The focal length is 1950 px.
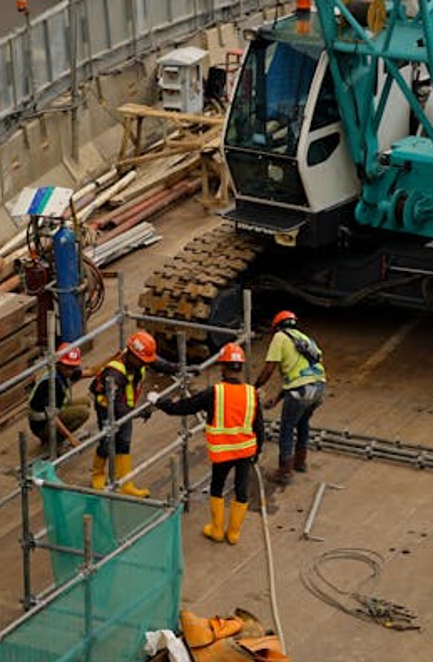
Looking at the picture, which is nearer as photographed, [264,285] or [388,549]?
[388,549]

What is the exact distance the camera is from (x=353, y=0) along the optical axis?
18234mm

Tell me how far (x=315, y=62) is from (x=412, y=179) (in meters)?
1.44

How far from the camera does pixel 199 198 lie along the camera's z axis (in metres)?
23.4

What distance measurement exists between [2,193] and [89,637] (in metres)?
10.7

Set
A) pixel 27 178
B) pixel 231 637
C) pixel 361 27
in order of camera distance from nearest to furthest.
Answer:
pixel 231 637, pixel 361 27, pixel 27 178

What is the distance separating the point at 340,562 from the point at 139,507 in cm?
236

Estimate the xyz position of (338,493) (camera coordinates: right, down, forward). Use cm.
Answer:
(99, 132, 1583)

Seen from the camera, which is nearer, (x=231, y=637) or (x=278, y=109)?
(x=231, y=637)

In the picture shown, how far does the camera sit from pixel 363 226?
18.6 m

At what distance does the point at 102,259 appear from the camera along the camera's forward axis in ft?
70.4

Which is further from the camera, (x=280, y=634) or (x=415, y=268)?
(x=415, y=268)

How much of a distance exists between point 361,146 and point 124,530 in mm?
6442

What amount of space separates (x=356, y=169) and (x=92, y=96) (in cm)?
655

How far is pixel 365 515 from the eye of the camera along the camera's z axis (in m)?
15.5

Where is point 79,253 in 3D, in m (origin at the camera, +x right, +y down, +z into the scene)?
(-1.36, -0.77, 19.27)

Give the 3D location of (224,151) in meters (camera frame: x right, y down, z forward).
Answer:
(0.08, -1.69, 18.35)

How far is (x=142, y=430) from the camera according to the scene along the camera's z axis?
17338 mm

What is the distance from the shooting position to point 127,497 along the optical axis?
42.2ft

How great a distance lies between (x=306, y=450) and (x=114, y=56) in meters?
10.1

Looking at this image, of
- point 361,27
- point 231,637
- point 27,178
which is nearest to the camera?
point 231,637

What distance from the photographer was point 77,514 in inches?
513

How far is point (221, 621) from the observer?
13205 mm
